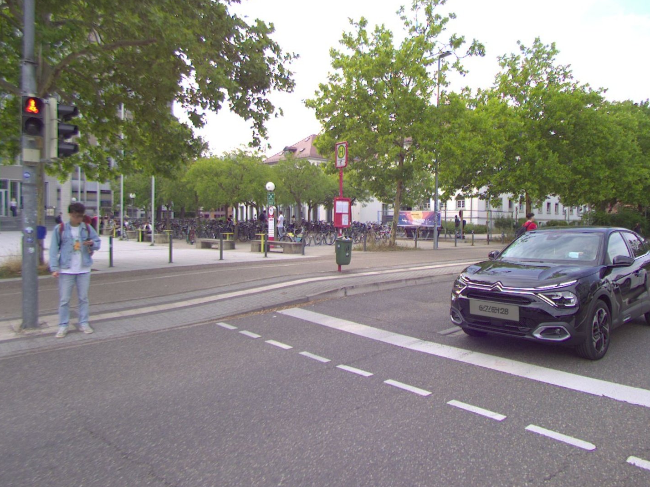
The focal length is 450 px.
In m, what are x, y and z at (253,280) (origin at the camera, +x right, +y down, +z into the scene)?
(-1.58, 0.80, 10.20)

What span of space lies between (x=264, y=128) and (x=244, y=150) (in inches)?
671

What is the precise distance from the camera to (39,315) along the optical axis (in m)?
7.51

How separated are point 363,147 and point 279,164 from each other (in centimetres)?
1273

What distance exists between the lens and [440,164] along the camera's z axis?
16.9m

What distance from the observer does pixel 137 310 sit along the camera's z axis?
792 cm

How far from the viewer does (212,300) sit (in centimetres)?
862

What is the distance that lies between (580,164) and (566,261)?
2259cm

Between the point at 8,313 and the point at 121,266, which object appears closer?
the point at 8,313

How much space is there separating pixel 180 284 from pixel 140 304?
1614 millimetres

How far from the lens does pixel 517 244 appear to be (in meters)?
6.78

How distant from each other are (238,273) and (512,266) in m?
7.05

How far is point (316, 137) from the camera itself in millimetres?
18480

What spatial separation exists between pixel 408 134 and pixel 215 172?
14.3 m

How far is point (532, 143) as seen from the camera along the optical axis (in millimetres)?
23590

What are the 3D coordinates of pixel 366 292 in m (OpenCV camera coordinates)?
(0.90, 1.00, 9.65)

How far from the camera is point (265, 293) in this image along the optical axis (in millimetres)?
8970

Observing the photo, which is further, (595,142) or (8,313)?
(595,142)

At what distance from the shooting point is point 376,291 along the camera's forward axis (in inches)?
386

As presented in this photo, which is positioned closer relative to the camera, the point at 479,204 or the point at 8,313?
the point at 8,313

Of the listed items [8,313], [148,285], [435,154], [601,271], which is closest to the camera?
[601,271]

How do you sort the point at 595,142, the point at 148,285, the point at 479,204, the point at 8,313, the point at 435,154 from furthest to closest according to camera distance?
1. the point at 479,204
2. the point at 595,142
3. the point at 435,154
4. the point at 148,285
5. the point at 8,313

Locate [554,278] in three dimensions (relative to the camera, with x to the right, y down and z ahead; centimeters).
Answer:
(261, 38, 506)
